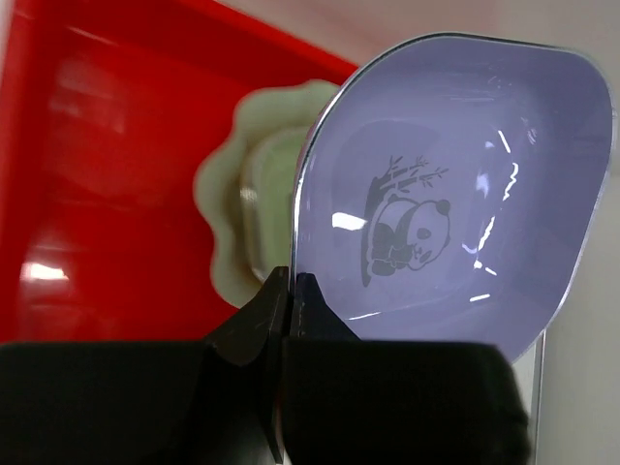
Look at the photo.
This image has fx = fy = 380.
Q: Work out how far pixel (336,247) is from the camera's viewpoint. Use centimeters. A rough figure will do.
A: 16 centimeters
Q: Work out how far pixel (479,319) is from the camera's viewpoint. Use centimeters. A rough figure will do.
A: 19 centimeters
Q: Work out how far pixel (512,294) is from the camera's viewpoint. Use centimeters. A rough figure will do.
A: 19 centimeters
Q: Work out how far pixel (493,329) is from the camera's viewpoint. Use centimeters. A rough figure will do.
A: 18 centimeters
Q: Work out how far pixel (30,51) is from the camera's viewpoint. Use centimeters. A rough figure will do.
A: 21 centimeters
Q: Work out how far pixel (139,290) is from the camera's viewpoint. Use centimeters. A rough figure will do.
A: 30 centimeters
